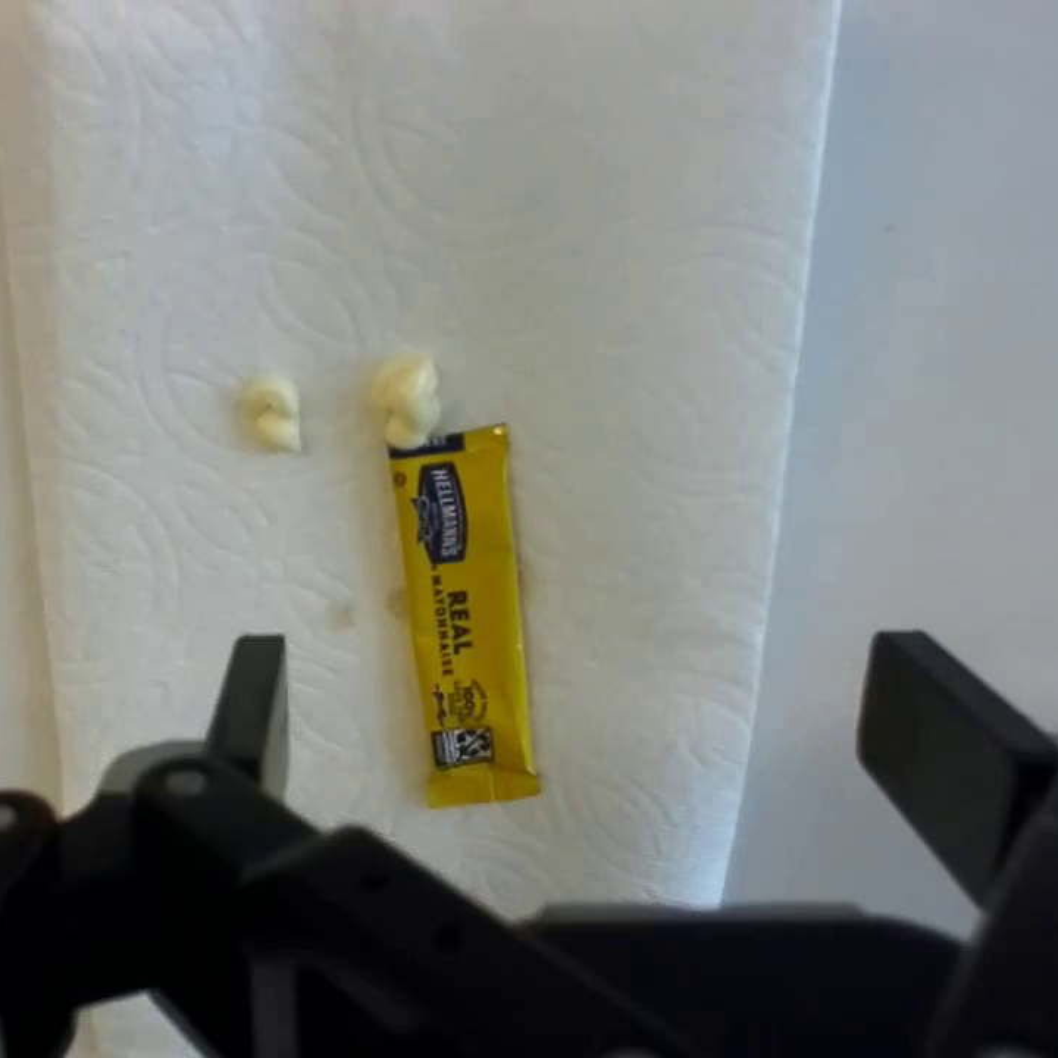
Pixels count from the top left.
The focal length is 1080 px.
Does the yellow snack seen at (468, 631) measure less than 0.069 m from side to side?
yes
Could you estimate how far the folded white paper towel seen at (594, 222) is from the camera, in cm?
23.3 cm
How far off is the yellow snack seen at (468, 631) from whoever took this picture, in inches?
10.7 in
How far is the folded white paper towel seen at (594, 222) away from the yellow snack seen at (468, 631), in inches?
4.0 in
